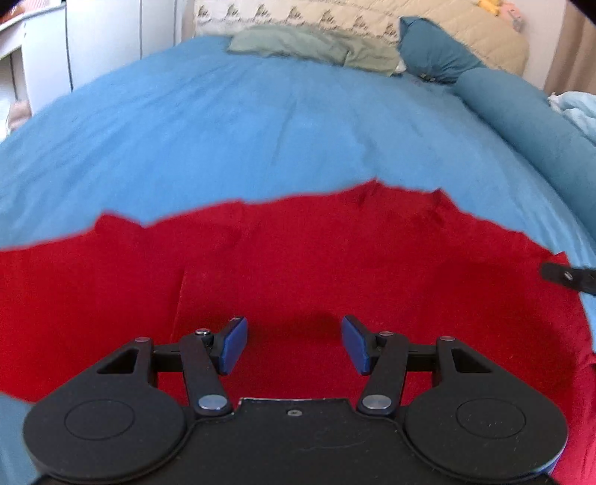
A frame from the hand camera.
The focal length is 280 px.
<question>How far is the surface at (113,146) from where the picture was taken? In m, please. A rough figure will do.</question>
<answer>I'd say 0.26 meters.</answer>
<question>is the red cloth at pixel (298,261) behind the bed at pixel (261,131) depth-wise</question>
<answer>no</answer>
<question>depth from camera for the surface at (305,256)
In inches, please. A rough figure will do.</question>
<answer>Estimated at 8 inches.</answer>
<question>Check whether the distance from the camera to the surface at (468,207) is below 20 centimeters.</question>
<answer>no</answer>
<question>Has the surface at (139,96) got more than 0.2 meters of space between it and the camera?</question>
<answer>yes</answer>
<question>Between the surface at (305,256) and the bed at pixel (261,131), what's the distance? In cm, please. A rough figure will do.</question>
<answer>About 21 centimeters.</answer>
